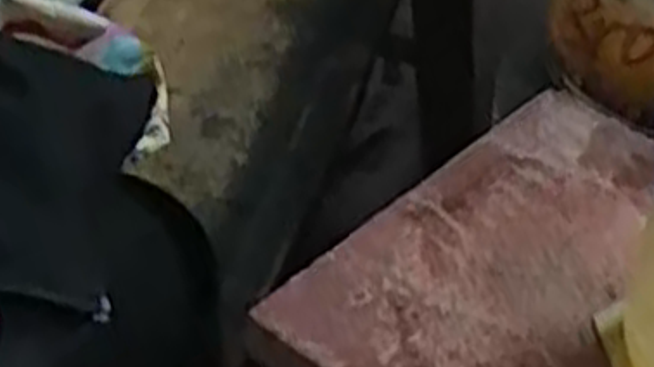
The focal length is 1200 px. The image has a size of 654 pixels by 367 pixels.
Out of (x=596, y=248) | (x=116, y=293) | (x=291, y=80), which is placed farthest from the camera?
(x=291, y=80)

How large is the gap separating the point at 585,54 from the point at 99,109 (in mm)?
307

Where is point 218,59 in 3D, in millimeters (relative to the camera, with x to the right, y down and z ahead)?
(-88, -101, 988)

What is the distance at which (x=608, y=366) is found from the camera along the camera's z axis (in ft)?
1.26

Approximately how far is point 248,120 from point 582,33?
1.510 feet

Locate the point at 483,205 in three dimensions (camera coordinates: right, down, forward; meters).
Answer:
(0.057, 0.008, 0.435)

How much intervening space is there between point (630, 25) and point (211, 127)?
48.2 centimetres

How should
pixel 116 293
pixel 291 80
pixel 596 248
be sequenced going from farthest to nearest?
pixel 291 80, pixel 116 293, pixel 596 248

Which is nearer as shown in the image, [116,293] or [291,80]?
[116,293]

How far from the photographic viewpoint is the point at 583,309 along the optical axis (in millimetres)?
404

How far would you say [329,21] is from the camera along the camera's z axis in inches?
39.74

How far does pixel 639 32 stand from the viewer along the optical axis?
0.51 m

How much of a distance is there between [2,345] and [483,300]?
297 mm

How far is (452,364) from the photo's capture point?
1.250 feet

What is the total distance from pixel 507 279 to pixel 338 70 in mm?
552

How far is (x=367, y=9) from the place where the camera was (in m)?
1.02

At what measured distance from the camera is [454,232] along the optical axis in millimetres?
424

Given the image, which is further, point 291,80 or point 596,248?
point 291,80

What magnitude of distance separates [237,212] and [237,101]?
126 millimetres

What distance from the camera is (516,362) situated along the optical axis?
1.261ft

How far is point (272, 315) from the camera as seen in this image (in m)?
0.39

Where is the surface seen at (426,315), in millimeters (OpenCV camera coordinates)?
(33, 44, 393)
